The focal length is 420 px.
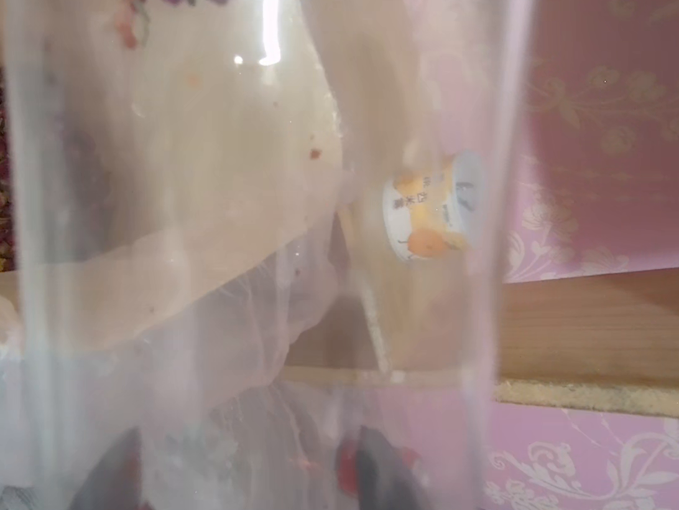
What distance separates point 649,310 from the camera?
0.338 metres

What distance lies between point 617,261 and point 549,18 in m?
0.225

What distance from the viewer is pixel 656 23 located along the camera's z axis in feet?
1.299

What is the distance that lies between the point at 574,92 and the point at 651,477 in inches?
15.18

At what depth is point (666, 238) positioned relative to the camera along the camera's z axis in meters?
0.451

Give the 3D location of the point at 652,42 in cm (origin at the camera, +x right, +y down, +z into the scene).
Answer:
(25.0, -16.6, 40.1)

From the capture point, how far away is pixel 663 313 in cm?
33.0

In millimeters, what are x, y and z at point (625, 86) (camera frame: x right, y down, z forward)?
(241, -139, 421)

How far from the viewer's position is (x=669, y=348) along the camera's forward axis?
0.930 ft

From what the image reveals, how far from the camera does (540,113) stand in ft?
1.499

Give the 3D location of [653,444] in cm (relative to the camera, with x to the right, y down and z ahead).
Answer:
(30.8, 17.7, 53.1)

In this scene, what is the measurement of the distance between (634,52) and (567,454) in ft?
1.357

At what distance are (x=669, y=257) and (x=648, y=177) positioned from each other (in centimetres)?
7.2

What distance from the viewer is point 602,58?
0.420m

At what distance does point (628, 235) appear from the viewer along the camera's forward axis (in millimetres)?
464

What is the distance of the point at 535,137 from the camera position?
1.529ft

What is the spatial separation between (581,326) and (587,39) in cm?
24.4
